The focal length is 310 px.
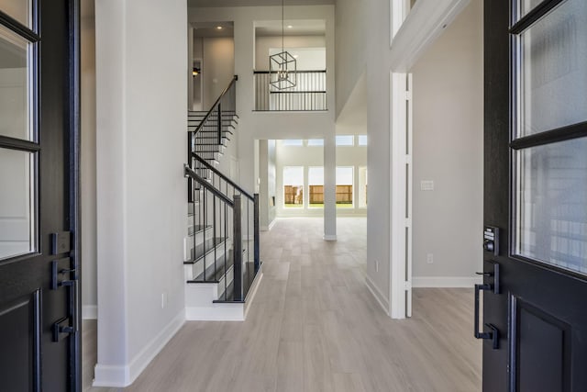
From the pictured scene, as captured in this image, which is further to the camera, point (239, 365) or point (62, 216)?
point (239, 365)

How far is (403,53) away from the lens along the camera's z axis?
8.90 ft

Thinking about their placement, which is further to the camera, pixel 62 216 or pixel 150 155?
pixel 150 155

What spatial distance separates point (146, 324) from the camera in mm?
2264

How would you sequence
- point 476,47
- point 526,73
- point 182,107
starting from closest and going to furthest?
point 526,73 → point 182,107 → point 476,47

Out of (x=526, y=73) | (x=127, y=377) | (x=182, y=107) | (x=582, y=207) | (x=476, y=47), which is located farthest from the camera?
(x=476, y=47)

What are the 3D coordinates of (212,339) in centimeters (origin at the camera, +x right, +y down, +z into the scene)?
(-68, 120, 263)

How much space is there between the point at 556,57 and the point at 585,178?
0.41 m

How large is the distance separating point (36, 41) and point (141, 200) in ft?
4.07

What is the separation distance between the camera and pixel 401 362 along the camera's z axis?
7.47ft

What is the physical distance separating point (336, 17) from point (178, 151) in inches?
253

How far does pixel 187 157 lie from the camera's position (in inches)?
126

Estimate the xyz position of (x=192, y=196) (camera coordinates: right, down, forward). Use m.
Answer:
(-1.18, 0.01, 3.64)

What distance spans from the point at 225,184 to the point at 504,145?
19.5ft

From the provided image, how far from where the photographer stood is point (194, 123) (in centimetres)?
760

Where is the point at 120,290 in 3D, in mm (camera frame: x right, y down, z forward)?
(-1109, 606, 2006)

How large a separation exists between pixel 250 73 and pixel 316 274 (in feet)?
18.6

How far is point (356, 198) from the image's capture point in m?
14.5

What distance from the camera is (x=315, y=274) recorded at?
4664 millimetres

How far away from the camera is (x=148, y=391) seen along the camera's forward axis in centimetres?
194

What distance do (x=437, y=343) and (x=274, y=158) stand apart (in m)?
10.9

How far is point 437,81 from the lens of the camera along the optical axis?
3.95m

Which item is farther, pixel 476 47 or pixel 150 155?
pixel 476 47
